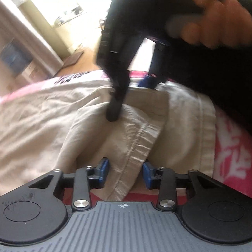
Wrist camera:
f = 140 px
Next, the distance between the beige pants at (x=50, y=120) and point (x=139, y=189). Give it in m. Around 0.200 m
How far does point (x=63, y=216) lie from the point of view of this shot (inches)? Around 1.9 in
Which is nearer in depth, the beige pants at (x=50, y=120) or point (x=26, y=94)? The beige pants at (x=50, y=120)
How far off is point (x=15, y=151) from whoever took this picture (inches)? Around 9.5 in
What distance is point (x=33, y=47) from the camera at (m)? Around 1.200 m
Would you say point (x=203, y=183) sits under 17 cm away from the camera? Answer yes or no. Yes
